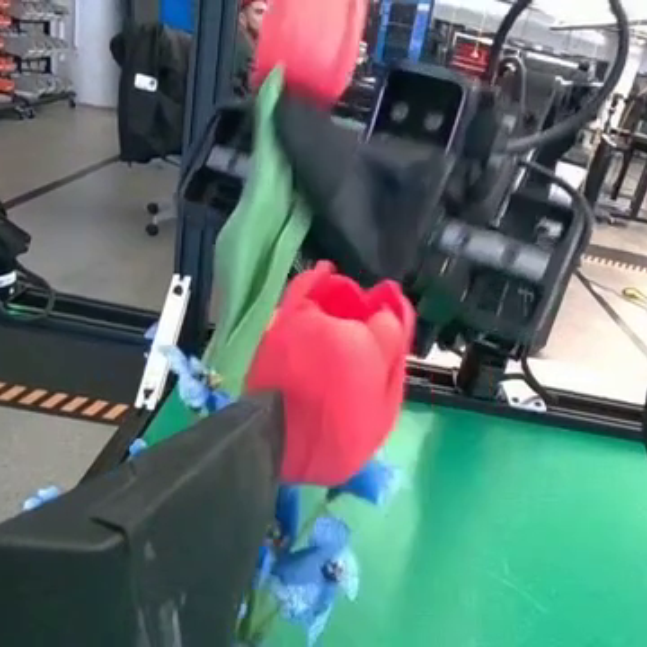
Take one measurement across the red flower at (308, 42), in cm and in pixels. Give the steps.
Physical size ≈ 2.9 cm
Endpoints: (261, 31), (356, 55)
Size in the image = √((356 - 261)² + (55 - 31)²) = 98 px
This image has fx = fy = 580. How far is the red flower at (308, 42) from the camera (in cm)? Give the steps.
Depth = focal length · physical size / size in the image = 580 · 2.9 / 98 = 17.2 cm
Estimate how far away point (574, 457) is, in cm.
70.9
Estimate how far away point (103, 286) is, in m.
2.557
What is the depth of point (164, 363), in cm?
61.7
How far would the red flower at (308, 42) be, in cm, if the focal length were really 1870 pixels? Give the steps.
Depth = focal length · physical size / size in the image = 1870 · 2.9 / 98 = 55.3 cm
